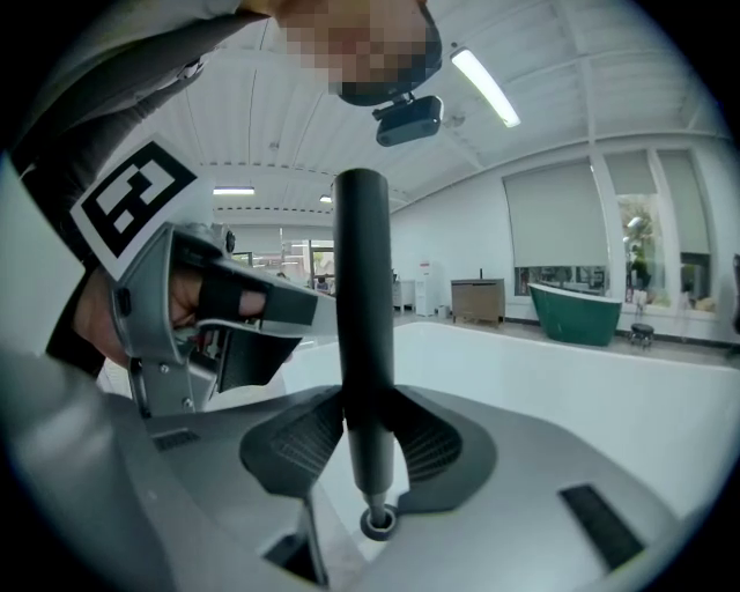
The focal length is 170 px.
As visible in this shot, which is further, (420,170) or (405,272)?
(405,272)

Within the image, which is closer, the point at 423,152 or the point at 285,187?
the point at 423,152

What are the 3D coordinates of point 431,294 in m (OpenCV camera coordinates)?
(1.229, -0.071, 3.541)

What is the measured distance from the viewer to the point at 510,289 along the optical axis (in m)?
2.524

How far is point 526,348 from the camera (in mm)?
420

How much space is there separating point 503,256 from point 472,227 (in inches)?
31.34

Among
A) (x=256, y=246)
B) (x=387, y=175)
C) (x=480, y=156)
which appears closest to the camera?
(x=480, y=156)

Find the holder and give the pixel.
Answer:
(378, 519)

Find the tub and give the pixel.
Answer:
[578, 380]

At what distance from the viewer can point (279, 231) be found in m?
4.206

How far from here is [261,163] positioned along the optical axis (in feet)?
6.878

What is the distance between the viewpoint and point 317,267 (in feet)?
15.874

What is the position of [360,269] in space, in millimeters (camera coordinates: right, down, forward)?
(-6, -12, 77)

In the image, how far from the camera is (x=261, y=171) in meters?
2.186

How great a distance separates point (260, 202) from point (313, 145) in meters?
2.276

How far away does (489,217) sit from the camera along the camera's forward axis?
8.543ft

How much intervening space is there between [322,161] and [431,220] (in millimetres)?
2495

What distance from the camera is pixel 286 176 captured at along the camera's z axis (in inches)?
94.99

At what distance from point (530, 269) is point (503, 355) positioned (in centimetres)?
284.6
